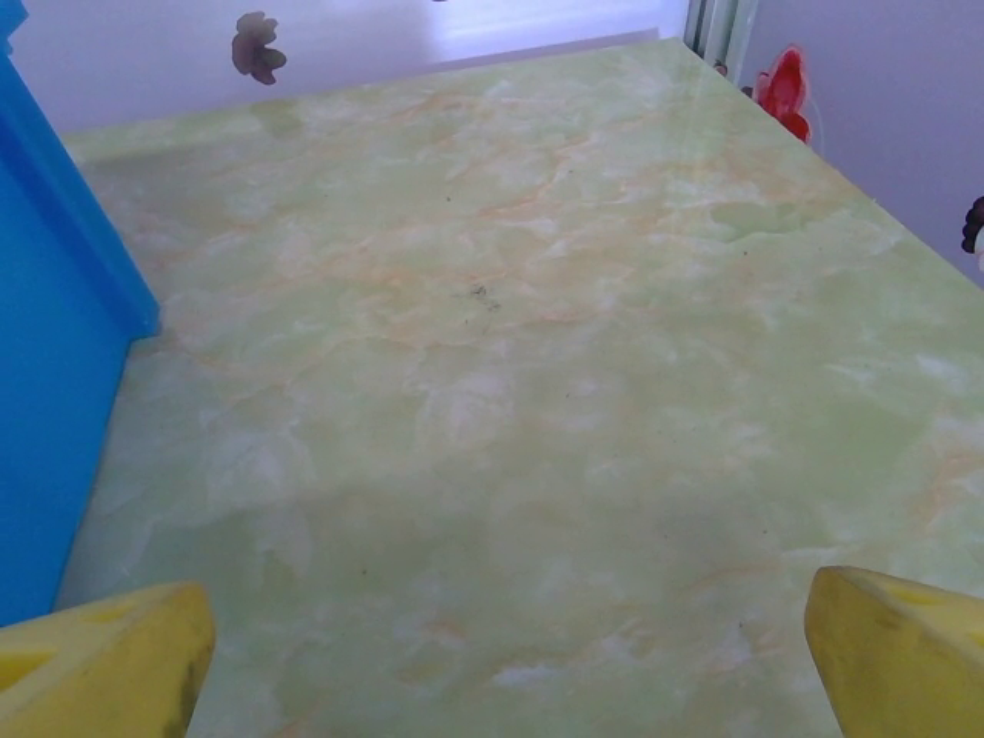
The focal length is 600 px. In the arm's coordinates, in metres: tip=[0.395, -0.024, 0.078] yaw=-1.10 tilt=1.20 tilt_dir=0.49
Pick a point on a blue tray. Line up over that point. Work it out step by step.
Blue tray: at (77, 300)
Where the gripper would land: (522, 718)
Error right in the image ≈ -0.141 m
Error up in the image ≈ 0.114 m
Image right, in the arm's axes = (cos(yaw), sin(yaw)) = (cos(-1.10), sin(-1.10)) = (0.454, -0.891)
Image up, in the arm's axes = (-sin(yaw), cos(yaw)) = (0.891, 0.454)
Move = error right * image right + error up * image up = -0.141 * (0.454, -0.891) + 0.114 * (0.891, 0.454) = (0.038, 0.177) m
Target = tip + move = (0.395, -0.024) + (0.038, 0.177) = (0.433, 0.153) m
Distance to move = sqrt(0.038^2 + 0.177^2) = 0.181 m
Lined up already (within 0.02 m)? 0.181 >= 0.02, so no
